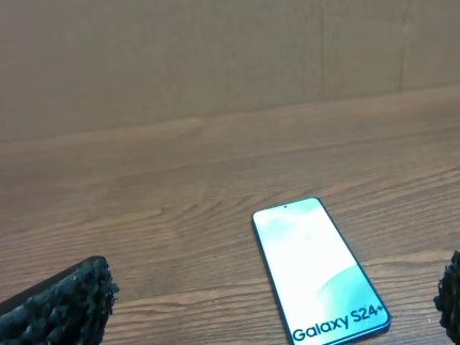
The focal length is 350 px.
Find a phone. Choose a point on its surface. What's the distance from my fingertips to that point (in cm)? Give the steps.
Where the fingertips would meet: pixel (279, 276), depth ~ 9.5 cm
Phone: pixel (333, 309), depth ~ 25.9 cm
Ahead = object depth - fingertip depth = 25.9 - 9.5 = 16.4 cm
Right of the fingertips ~ 3.8 cm
Down from the fingertips ~ 8.3 cm
Straight-line distance = sqrt(ahead**2 + right**2 + down**2) = sqrt(16.4**2 + 3.8**2 + 8.3**2) = 18.8 cm
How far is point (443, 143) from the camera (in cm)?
46.3
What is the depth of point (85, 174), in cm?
46.8
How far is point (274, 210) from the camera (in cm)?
35.9
